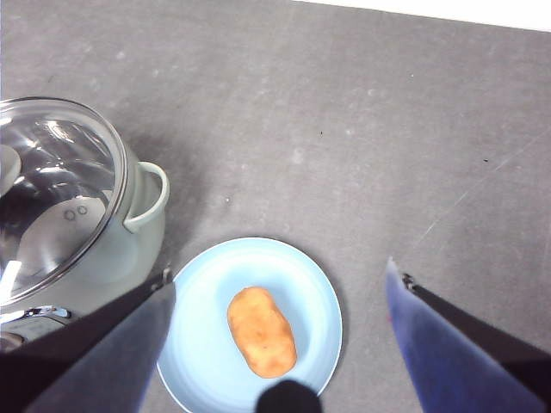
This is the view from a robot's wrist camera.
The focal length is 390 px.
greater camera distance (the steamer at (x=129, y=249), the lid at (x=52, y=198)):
the lid
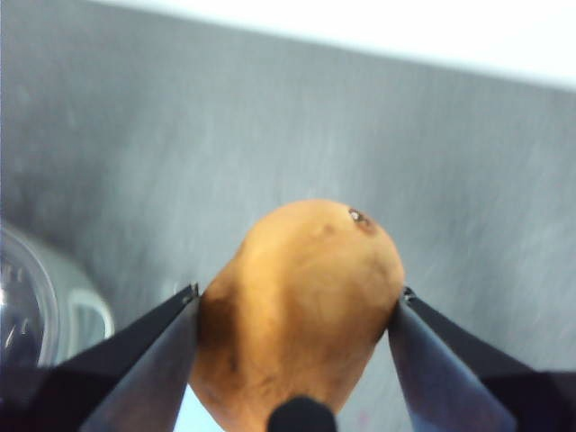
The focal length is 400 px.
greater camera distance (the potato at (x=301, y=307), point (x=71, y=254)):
point (x=71, y=254)
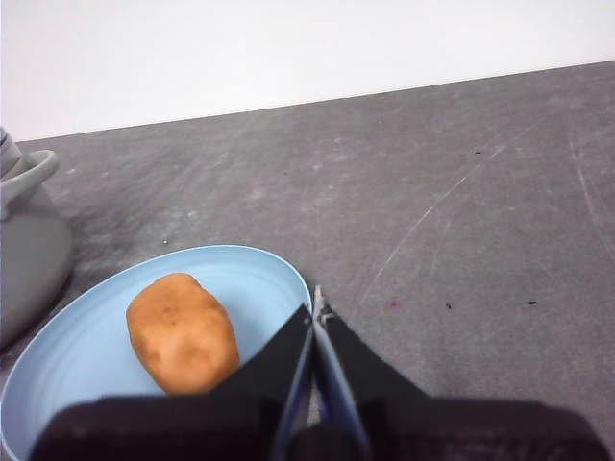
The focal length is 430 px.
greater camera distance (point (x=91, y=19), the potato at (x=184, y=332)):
point (x=91, y=19)
